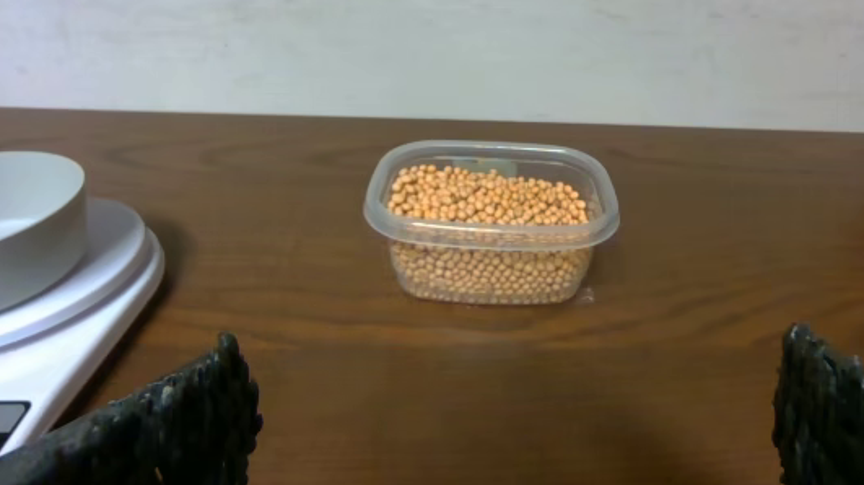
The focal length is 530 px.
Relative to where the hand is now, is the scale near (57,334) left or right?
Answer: left
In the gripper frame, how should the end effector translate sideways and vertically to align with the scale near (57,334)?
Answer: left 0.238 metres / down 0.107 metres
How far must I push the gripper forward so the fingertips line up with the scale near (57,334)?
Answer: ~0.149 metres
